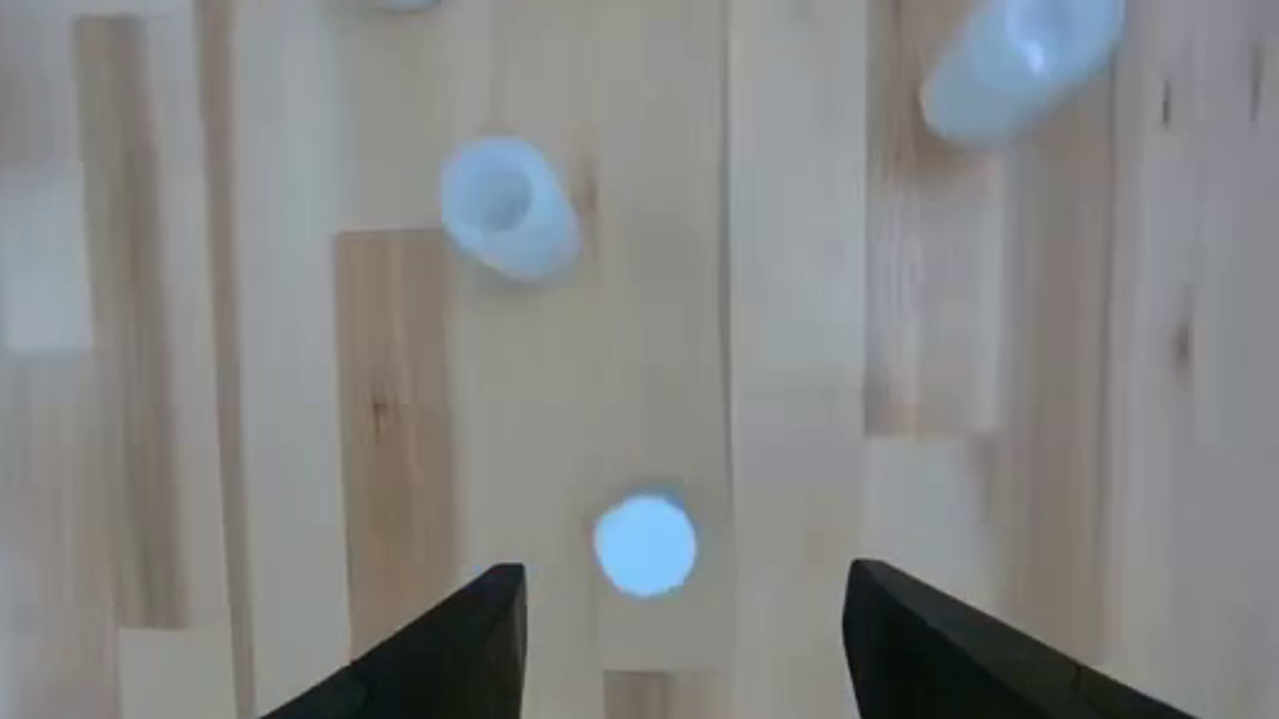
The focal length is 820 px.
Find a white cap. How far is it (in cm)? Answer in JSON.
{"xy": [644, 538], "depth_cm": 21.8}
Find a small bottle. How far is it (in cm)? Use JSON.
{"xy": [505, 203], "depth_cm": 21.7}
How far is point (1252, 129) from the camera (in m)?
0.258
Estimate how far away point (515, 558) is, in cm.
28.6
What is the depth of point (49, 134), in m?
0.284
